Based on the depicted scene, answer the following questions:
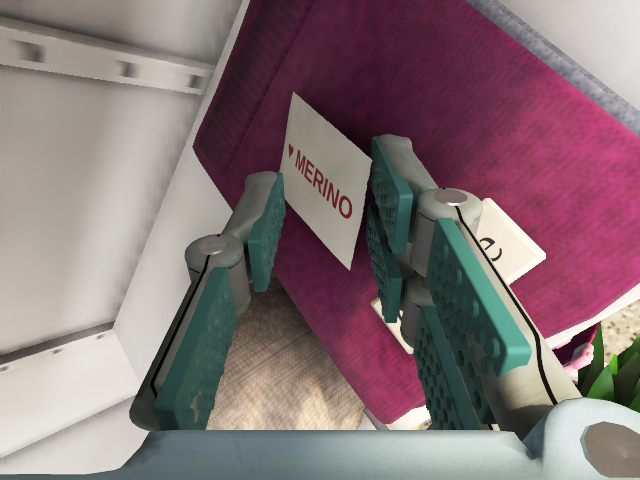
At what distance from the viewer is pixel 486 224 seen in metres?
0.14

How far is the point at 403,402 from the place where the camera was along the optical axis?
172 millimetres

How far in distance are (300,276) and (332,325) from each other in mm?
30

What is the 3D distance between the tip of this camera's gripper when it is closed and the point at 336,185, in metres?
0.02

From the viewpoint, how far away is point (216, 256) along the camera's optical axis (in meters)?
0.09

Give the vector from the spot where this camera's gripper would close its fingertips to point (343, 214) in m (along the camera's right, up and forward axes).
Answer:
(0.007, 0.002, 0.020)

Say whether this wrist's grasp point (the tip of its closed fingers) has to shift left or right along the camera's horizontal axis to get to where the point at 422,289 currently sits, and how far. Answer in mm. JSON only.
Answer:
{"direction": "right", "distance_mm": 25}

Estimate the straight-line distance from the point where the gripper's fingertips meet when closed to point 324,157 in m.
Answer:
0.04

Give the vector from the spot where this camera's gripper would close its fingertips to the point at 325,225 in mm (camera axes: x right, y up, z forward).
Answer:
(0, -2, 33)

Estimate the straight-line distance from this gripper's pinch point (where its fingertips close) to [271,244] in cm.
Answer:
2.3

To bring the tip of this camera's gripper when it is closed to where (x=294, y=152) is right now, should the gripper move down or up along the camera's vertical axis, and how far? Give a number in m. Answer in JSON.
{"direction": "up", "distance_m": 0.033}

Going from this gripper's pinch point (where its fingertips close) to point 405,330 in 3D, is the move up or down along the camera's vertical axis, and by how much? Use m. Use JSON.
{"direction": "down", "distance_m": 0.034}

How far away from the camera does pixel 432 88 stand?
0.463 ft

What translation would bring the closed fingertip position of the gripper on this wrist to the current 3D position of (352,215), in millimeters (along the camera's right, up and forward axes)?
(10, 1, 15)

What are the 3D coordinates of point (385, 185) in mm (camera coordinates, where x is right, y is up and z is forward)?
(19, 15, 108)

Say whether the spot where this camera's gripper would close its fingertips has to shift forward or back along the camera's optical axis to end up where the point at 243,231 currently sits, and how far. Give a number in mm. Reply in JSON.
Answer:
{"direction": "back", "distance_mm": 24}

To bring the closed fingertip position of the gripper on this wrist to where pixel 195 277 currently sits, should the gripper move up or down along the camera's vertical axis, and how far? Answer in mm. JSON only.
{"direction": "down", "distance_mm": 18}

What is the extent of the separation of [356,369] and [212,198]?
23.0 cm

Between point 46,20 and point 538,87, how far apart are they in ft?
0.94

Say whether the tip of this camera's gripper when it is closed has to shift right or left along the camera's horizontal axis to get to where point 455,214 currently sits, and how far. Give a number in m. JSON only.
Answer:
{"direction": "right", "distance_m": 0.028}
